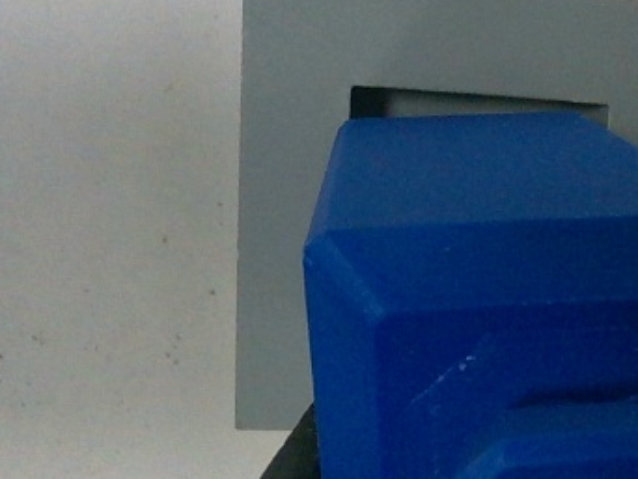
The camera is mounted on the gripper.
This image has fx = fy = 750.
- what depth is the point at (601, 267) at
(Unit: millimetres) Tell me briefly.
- 69 mm or so.
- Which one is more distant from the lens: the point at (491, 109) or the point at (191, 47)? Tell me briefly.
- My answer is the point at (191, 47).
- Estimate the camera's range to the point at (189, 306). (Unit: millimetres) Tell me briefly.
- Maybe 233 mm.
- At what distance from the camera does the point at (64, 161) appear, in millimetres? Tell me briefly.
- 224 mm from the camera.
